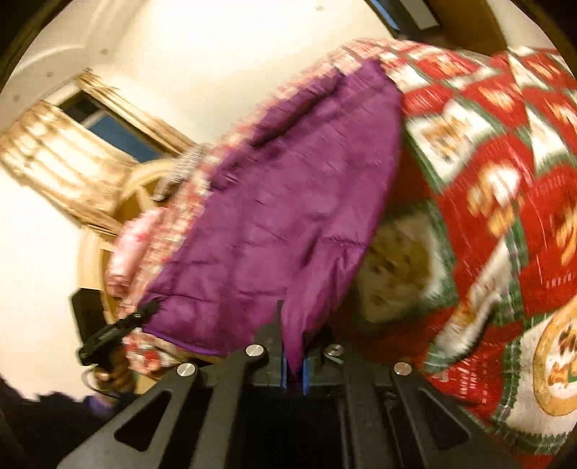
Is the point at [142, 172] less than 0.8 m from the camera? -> nope
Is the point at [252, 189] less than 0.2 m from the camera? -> nope
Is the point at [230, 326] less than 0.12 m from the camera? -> nope
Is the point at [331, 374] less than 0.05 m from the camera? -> nope
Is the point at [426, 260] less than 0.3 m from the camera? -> yep
